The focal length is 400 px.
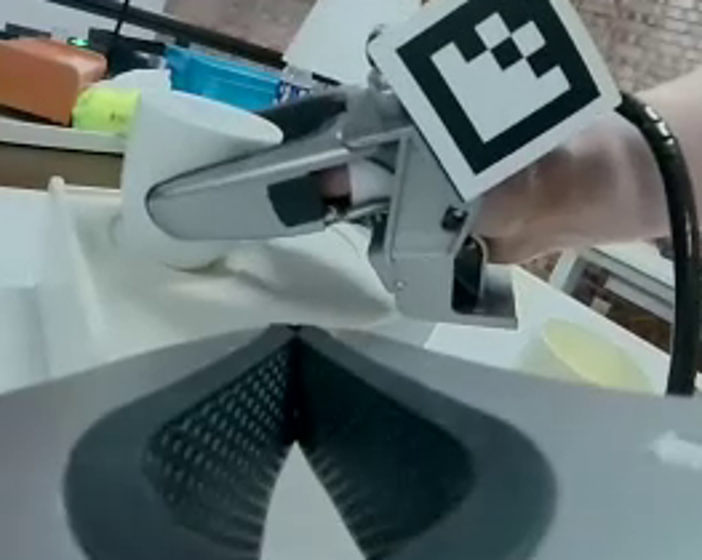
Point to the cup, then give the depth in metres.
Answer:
[190, 148], 0.158 metres

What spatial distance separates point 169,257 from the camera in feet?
0.625

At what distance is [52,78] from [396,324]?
50.6cm

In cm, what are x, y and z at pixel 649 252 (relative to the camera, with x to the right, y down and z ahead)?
(117.9, -3.3, 148.5)

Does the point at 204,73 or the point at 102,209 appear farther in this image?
the point at 204,73

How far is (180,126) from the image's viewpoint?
152 mm

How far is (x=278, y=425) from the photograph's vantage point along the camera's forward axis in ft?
0.373

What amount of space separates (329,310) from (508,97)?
14.7 centimetres

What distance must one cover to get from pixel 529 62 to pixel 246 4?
4420 mm

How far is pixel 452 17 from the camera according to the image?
10.6 cm

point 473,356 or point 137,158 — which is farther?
point 473,356

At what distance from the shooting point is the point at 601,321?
585mm

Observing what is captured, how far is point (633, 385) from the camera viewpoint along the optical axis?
25.9 cm

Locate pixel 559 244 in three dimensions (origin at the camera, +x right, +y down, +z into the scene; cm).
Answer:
(9.7, -1.2, 18.6)

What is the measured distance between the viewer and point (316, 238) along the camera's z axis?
0.980 feet

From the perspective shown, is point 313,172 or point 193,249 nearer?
point 313,172

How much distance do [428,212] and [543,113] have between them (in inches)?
2.09

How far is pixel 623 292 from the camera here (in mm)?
1284
